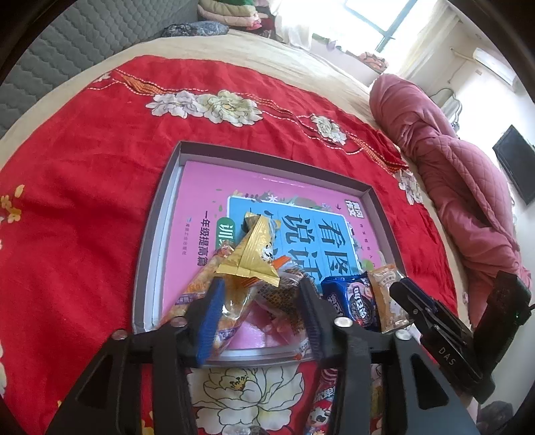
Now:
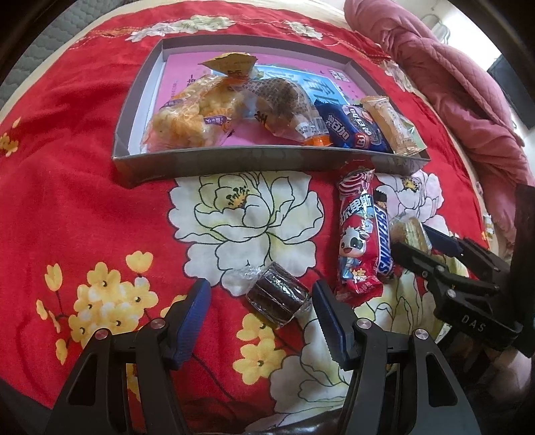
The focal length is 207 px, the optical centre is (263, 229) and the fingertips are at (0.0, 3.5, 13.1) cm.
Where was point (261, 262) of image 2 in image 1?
[250, 421]
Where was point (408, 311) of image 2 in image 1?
out of view
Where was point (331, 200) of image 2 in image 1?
[312, 379]
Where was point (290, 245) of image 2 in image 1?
[272, 412]
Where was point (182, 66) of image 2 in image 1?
[198, 188]
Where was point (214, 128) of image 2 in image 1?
[226, 338]
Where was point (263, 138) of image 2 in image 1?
[268, 323]
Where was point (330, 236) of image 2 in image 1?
[304, 406]
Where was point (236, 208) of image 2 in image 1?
[236, 390]
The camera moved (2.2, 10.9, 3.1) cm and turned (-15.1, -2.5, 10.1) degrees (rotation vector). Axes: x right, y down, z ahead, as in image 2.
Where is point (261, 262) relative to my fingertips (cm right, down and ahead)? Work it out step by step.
Same point in image 1: (250, 421)
Lens distortion: too large to triangulate
Depth ≈ 12.8 cm
Right of the camera = (x - centre x) · depth / focal length = (261 - 263) · 12.8 / 207 = -0.1 cm
Down from the camera = (y - centre y) · depth / focal length = (262 - 229) · 12.8 / 207 = 2.0 cm
Offset = (right, down, depth) - fingertips = (-0.1, 2.0, 12.8) - (0.0, 3.5, 13.1) = (-0.1, -1.5, -0.3) cm
Would closing now pinch that exact spot? maybe
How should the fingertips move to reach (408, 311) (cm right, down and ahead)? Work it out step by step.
Same point in image 1: out of view, so can't triangulate
Depth ≈ 13.2 cm
Right of the camera ≈ 12.2 cm
Down from the camera ≈ 6.9 cm
Offset = (right, down, depth) - fingertips = (12.2, 6.9, 13.2) - (0.0, 3.5, 13.1) = (12.2, 3.4, 0.1) cm
Would closing now pinch that exact spot? no
